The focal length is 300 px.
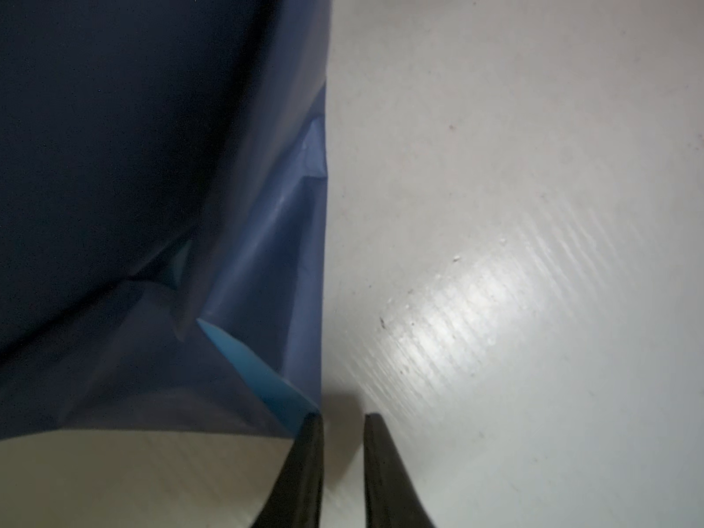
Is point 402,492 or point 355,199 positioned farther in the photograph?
point 355,199

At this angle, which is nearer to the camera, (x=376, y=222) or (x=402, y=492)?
(x=402, y=492)

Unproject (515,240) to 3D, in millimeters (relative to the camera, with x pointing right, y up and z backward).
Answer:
(57, 8, -104)

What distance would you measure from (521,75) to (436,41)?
31 mm

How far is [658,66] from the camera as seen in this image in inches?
4.18

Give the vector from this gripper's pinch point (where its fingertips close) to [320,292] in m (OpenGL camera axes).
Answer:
(-0.007, 0.042, -0.003)

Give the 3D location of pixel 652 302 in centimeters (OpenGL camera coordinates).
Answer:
(10.9, -1.3, -11.0)

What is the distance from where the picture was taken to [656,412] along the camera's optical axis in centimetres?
11.2

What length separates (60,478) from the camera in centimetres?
9.3

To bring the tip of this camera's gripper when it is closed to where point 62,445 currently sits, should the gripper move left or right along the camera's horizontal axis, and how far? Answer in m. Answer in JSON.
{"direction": "left", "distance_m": 0.091}

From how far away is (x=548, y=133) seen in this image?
4.07 inches

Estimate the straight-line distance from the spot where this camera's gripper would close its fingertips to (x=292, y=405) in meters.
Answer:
0.018

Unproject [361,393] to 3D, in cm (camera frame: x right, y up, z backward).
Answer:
(0.3, -4.2, -10.2)

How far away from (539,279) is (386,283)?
55mm

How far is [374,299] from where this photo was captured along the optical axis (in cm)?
10.1

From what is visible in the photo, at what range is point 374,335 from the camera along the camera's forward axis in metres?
0.102

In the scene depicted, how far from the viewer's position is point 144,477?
9.6cm

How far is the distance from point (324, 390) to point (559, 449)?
89 mm

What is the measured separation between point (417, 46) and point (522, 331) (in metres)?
0.098

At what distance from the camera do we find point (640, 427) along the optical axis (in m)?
0.112

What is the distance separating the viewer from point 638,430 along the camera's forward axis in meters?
0.112

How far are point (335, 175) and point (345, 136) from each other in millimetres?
12

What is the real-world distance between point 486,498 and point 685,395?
3.26 inches

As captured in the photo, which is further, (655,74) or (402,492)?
(655,74)

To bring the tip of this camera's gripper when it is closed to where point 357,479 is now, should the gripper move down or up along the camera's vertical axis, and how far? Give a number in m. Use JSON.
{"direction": "down", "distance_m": 0.020}
